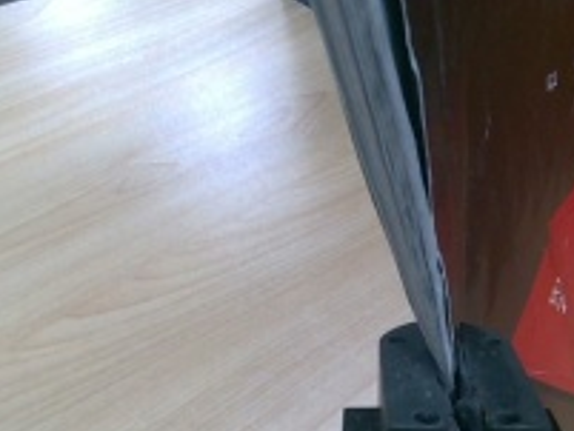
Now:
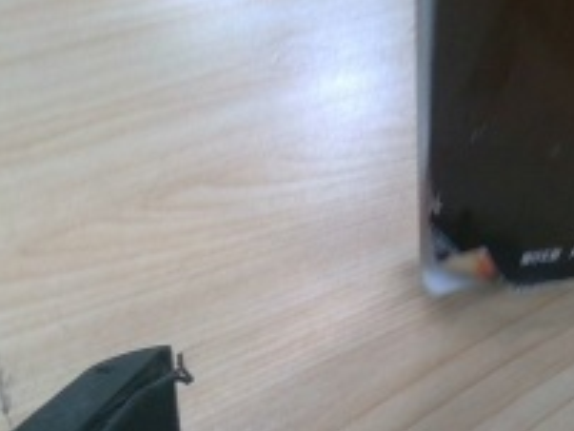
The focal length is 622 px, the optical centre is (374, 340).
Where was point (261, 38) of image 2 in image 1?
[103, 163]
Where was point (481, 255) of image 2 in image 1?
moved
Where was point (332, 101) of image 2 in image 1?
[176, 216]
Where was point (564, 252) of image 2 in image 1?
moved
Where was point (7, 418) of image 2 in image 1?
out of view
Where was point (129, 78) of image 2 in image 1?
out of view
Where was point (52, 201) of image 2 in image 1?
out of view
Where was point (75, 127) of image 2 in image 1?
out of view
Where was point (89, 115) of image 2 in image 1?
out of view
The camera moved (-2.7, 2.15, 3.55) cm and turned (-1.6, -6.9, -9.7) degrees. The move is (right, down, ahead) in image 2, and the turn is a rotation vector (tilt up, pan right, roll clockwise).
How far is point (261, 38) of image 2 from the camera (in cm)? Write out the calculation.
In image 1: (103, 163)
Lens distortion: small
With the camera's turn undone = (103, 163) rotated by (1.6, 6.9, 9.7) degrees = (219, 116)
Parallax in y = 116 − 38 = 78 px
Pixels from centre = 116 − 340 = -224 px
Depth = (focal length × move down − pixels from centre × move ahead) ÷ parallax = (622 × 2.15 − (-224) × 3.55) ÷ 78 = (1337.3 − (-795.2)) ÷ 78 = 2132.5 ÷ 78 = 27.3 cm
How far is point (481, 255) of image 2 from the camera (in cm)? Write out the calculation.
In image 1: it moved, so can't triangulate
Depth by eye ≈ 17.4 cm
